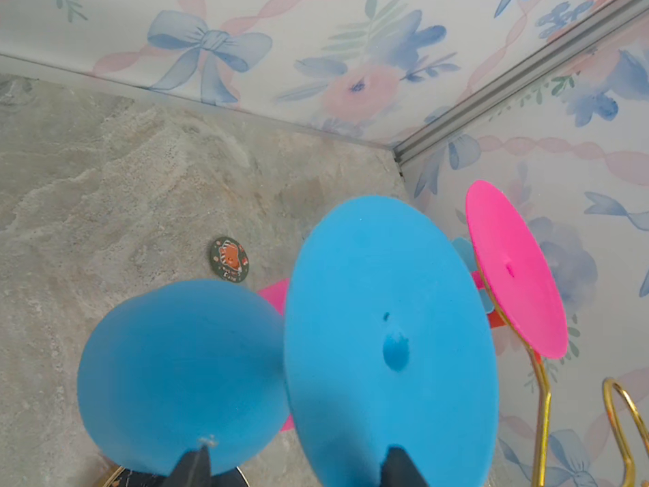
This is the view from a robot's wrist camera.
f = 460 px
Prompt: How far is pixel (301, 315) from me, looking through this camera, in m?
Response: 0.099 m.

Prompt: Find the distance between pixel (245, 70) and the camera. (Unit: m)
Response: 0.540 m.

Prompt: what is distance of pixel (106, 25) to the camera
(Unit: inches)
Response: 16.2 in.

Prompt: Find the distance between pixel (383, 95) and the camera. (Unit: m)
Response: 0.708 m.

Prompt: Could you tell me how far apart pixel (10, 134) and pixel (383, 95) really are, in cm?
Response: 51.2 cm.

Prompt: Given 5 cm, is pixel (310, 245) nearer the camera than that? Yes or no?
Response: No.

